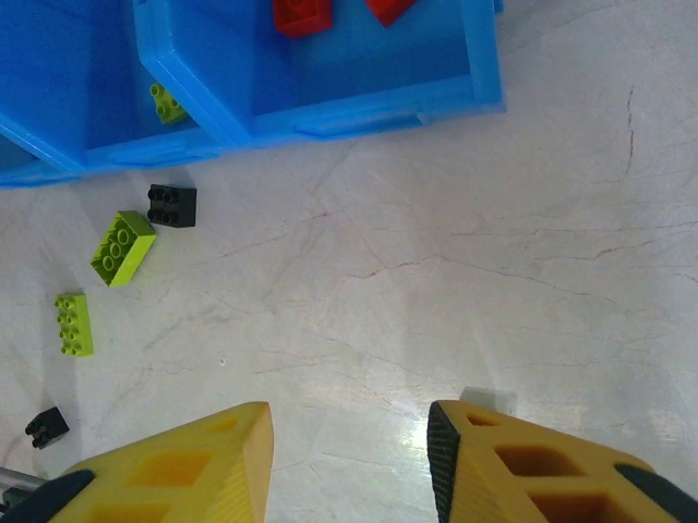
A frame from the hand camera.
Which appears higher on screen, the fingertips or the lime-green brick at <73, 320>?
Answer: the lime-green brick at <73, 320>
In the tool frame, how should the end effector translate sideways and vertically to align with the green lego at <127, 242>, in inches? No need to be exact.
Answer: 7 left / 3 down
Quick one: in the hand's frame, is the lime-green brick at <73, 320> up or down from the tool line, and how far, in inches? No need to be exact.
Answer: 6 down
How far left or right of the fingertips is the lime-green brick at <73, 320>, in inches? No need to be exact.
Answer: 11 left
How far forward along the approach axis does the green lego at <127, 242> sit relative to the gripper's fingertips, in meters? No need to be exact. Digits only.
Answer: 0.26
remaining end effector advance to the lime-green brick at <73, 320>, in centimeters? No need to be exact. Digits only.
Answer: 28
